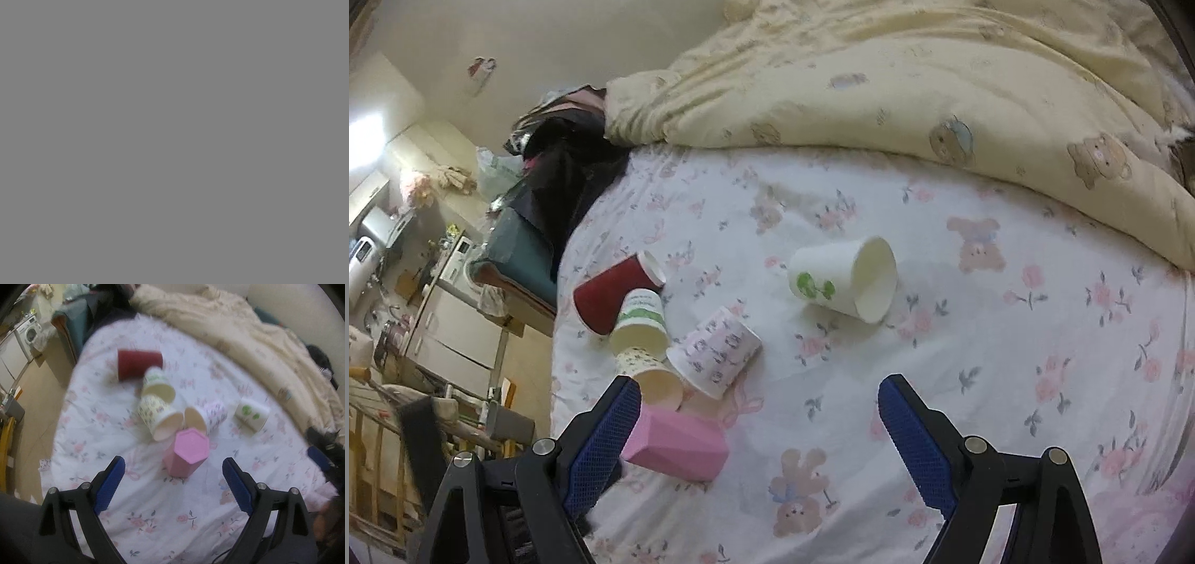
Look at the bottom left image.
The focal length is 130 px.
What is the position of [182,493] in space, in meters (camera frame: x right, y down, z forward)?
(0.016, 0.132, 0.220)

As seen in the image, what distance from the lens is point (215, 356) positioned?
42.6cm

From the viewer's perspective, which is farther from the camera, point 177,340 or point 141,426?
point 177,340

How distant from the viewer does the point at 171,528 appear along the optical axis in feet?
0.586

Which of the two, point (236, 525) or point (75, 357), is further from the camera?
point (75, 357)

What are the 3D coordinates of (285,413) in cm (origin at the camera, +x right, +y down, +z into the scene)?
(38.6, -3.0, 33.3)

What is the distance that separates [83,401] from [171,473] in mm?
264

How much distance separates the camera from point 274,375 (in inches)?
13.02

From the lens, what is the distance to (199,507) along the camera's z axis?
207 millimetres

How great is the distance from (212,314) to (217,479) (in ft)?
2.653

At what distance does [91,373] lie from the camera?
12.40 inches

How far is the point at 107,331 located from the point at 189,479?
631mm

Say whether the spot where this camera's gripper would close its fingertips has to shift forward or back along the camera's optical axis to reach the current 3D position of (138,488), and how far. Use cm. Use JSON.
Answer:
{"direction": "forward", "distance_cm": 8.1}

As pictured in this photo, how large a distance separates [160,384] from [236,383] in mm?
257

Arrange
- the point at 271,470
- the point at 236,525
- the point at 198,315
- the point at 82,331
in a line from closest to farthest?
the point at 236,525
the point at 271,470
the point at 82,331
the point at 198,315

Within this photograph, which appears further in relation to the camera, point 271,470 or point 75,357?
point 75,357

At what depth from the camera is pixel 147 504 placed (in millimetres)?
201

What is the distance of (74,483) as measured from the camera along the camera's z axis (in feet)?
0.590

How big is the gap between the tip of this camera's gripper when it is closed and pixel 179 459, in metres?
0.044

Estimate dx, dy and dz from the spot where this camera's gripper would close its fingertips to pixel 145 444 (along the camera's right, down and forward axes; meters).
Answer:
(-0.054, 0.009, 0.125)

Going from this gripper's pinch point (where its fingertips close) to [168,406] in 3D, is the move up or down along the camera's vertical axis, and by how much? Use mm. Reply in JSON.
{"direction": "up", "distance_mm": 61}

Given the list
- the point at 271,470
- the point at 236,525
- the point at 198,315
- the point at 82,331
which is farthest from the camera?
the point at 198,315

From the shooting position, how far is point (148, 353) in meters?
0.304

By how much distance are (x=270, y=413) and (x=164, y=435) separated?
12.96 inches

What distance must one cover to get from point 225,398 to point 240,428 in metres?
0.095

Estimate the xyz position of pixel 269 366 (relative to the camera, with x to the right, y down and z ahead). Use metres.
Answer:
(0.336, -0.196, 0.344)

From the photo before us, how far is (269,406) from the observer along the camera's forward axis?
0.338 metres
